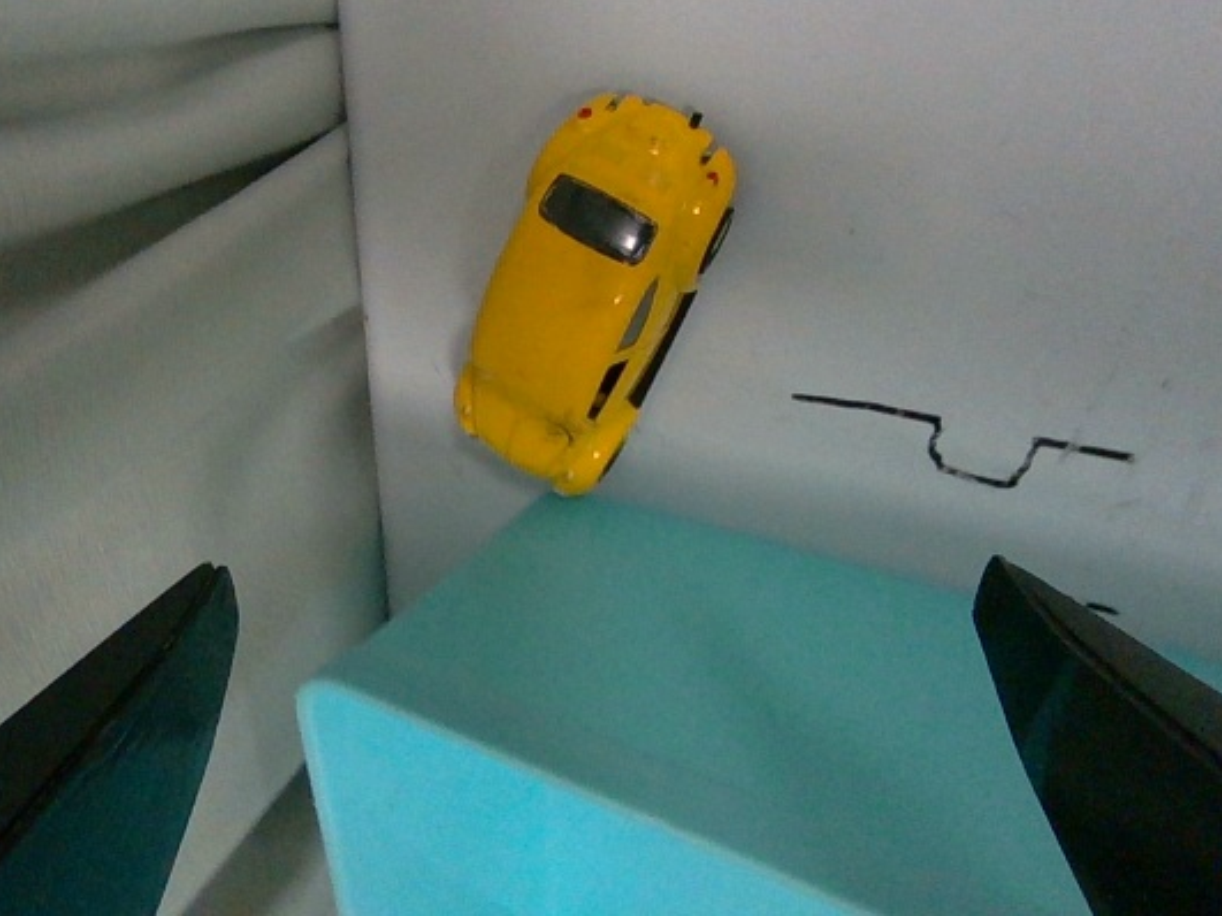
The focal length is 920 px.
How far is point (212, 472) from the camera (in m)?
0.26
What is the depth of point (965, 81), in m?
0.19
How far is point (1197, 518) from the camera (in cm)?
20.1
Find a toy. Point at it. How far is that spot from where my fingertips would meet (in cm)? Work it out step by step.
Where the fingertips would meet: pixel (588, 570), depth ≈ 10.2 cm
Toy: pixel (599, 288), depth ≈ 20.4 cm
Ahead = object depth - fingertip depth = 20.4 - 10.2 = 10.2 cm
Right of the fingertips ≈ 1.1 cm
Down from the fingertips ≈ -4.1 cm
Total distance = √(ahead² + right² + down²) = √(10.2² + 1.1² + (-4.1)²) = 11.0 cm
